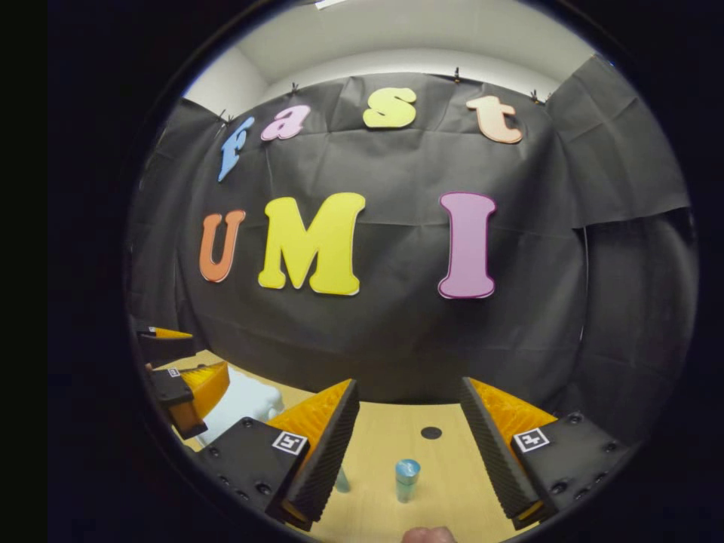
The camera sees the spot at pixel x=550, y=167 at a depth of 0.631 m.
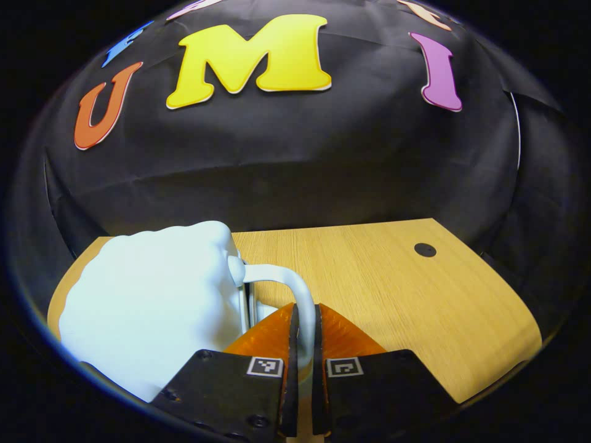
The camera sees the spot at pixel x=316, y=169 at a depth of 0.366 m.
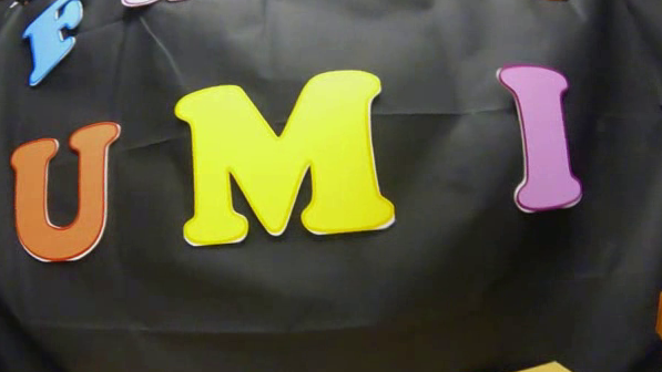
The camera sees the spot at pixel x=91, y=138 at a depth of 0.555 m.
